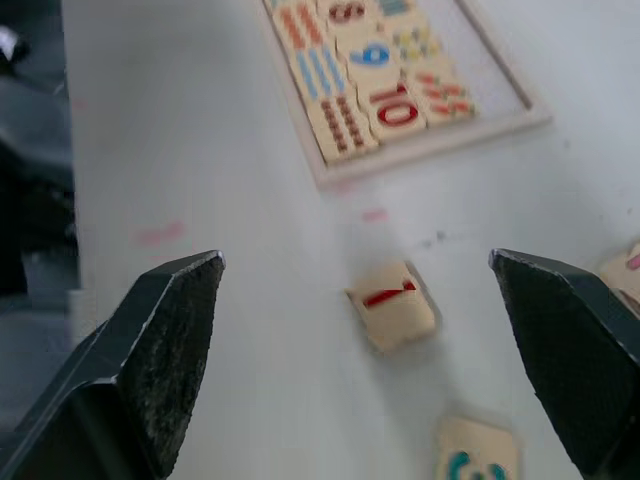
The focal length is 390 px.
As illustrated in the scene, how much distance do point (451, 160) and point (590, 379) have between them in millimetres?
142

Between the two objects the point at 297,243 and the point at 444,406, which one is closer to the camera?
the point at 444,406

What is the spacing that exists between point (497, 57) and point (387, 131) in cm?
8.2

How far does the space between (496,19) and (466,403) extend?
0.211 m

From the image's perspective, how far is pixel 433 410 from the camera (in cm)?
15.1

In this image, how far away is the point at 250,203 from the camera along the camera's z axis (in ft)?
0.613

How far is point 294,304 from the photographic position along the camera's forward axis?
16.8 cm

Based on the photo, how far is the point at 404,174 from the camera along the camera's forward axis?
0.190 meters

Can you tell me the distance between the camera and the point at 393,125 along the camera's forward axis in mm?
198

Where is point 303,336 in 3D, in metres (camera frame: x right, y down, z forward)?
(-0.007, 0.041, 0.163)

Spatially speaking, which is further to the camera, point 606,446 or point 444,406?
point 444,406

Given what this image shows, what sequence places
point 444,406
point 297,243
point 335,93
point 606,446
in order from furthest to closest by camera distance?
point 335,93 → point 297,243 → point 444,406 → point 606,446

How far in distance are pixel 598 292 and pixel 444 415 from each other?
100 mm

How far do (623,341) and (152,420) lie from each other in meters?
0.075

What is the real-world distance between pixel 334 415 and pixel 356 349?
27mm

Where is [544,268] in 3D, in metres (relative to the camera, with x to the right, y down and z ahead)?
(0.046, 0.006, 0.079)

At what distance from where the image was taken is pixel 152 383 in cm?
6.3

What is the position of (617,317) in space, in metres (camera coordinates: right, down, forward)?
(0.049, 0.013, 0.064)

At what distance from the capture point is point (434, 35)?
0.721ft

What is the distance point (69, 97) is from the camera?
0.223 metres

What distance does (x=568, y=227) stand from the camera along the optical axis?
0.582 ft

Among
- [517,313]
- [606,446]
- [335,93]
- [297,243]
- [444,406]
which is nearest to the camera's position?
[606,446]
